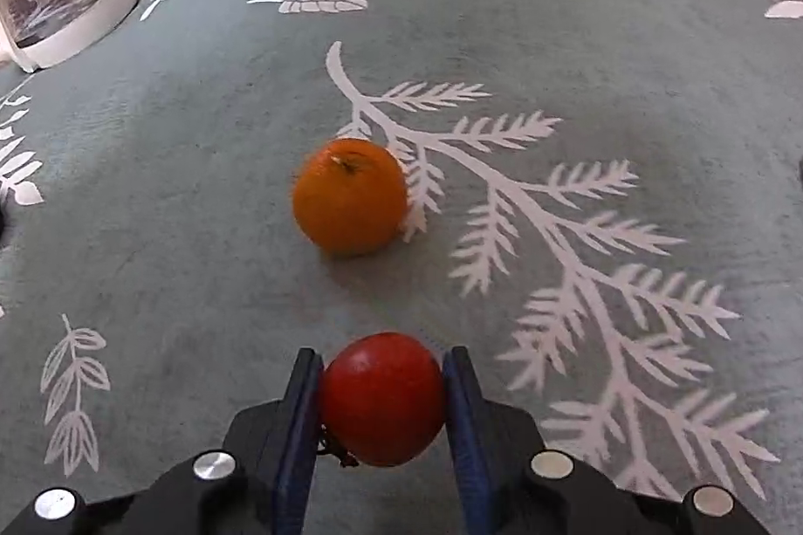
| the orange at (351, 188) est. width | 37 millimeters |
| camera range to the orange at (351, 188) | 169 millimeters |
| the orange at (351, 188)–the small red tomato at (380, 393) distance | 79 millimeters |
